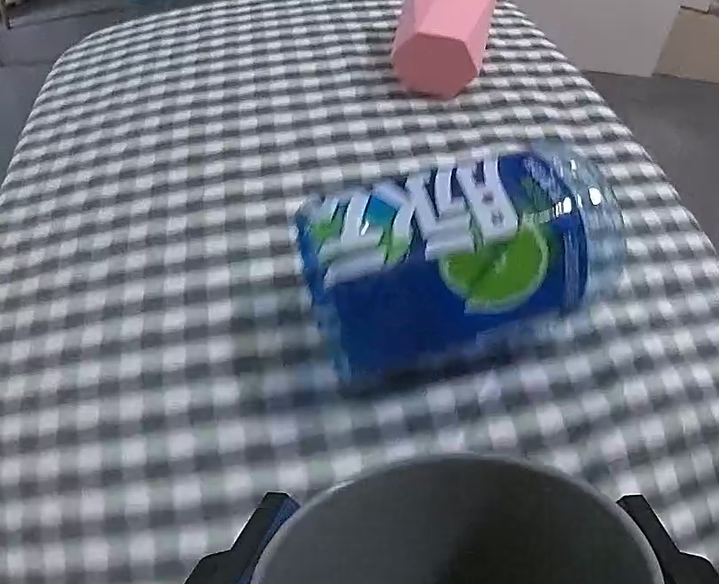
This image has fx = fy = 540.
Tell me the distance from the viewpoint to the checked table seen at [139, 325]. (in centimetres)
22
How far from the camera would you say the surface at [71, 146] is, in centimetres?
30
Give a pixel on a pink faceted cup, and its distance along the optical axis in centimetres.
[444, 29], 28 centimetres
